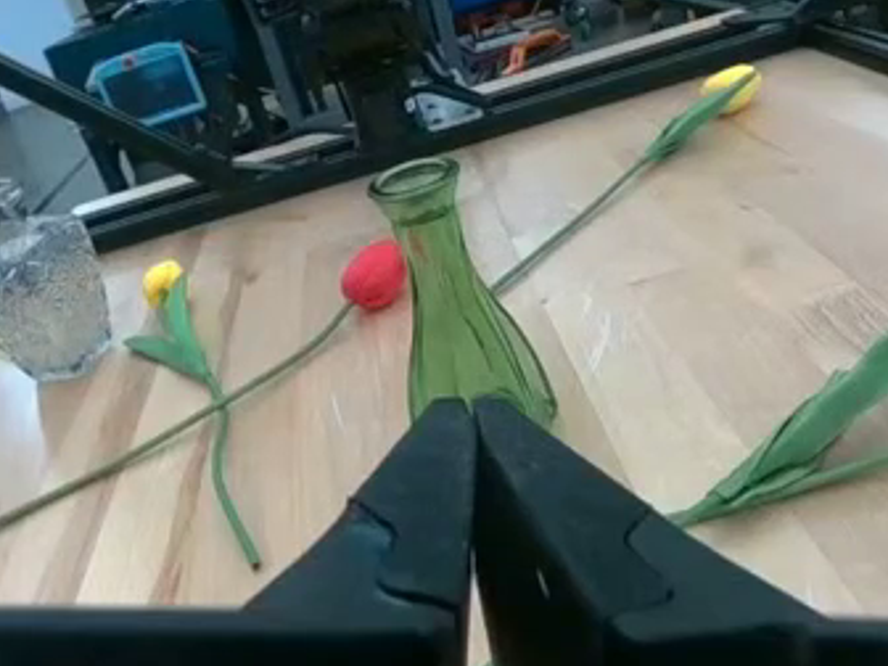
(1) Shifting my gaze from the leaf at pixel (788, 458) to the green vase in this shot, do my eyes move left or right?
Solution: left
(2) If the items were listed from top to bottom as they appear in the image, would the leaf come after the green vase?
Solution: yes
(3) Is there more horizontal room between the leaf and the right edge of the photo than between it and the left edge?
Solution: no
